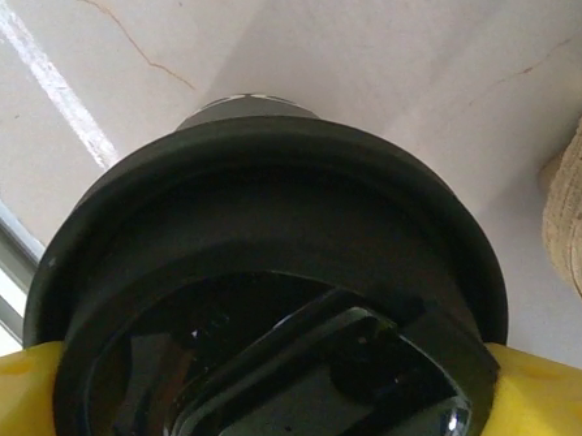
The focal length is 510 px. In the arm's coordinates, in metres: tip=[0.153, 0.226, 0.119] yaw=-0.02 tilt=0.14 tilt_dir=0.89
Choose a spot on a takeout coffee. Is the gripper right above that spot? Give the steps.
Takeout coffee: at (271, 302)
Where the gripper would land: (275, 367)
Error right in the image ≈ -0.002 m
Error up in the image ≈ 0.021 m
Image right, in the arm's axes = (cos(yaw), sin(yaw)) = (cos(-0.02), sin(-0.02)) = (1.000, -0.020)
Image up, in the arm's axes = (-sin(yaw), cos(yaw)) = (0.020, 1.000)
Move = error right × image right + error up × image up = -0.002 × (1.000, -0.020) + 0.021 × (0.020, 1.000) = (-0.002, 0.021) m
New position = tip + move = (0.153, 0.226) + (-0.002, 0.021) = (0.151, 0.247) m
Length of the move = √((-0.002)² + 0.021²) = 0.021 m
Lined up (within 0.02 m)? 0.021 ≥ 0.02, so no
